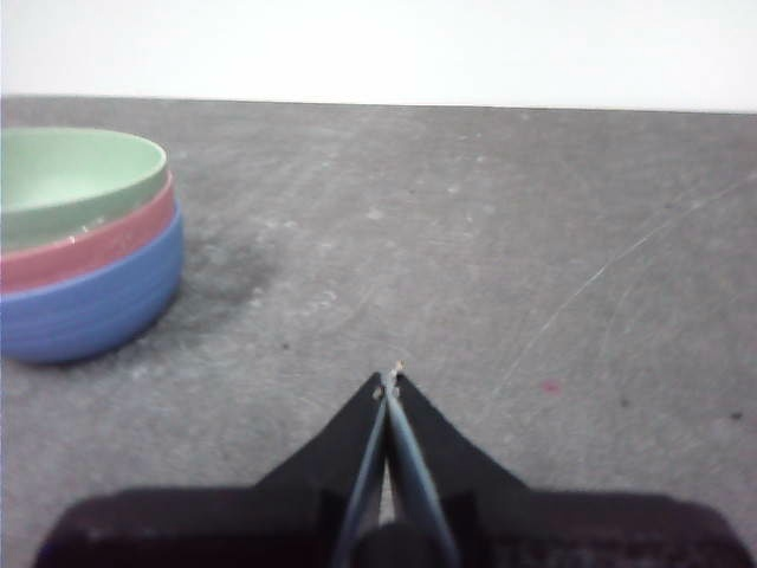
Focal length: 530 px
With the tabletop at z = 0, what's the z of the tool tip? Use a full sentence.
To bring its tips level with the tabletop, the hand must descend 121 mm.
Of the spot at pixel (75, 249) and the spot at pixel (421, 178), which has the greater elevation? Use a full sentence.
The one that's higher is the spot at pixel (75, 249).
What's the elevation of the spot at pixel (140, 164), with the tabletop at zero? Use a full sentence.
The spot at pixel (140, 164) is 92 mm above the tabletop.
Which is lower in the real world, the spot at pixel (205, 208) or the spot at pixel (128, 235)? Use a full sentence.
The one that's lower is the spot at pixel (205, 208).
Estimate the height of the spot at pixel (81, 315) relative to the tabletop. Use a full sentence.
The spot at pixel (81, 315) is 53 mm above the tabletop.
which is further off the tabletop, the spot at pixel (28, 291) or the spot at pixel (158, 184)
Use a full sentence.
The one that's higher is the spot at pixel (158, 184).
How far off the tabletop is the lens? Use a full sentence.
The camera is 217 mm above the tabletop.
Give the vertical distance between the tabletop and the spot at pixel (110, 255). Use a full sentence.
Measured up from the tabletop, the spot at pixel (110, 255) is at 80 mm.
